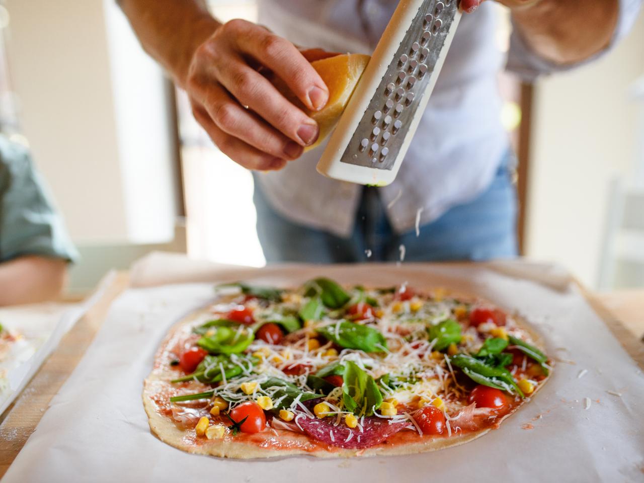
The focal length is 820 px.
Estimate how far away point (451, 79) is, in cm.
91.8
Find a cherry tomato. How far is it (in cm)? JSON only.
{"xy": [487, 397], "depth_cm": 65.9}
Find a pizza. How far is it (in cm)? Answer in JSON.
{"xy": [339, 371], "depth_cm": 67.8}
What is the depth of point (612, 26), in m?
0.74
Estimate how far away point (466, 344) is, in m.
0.75
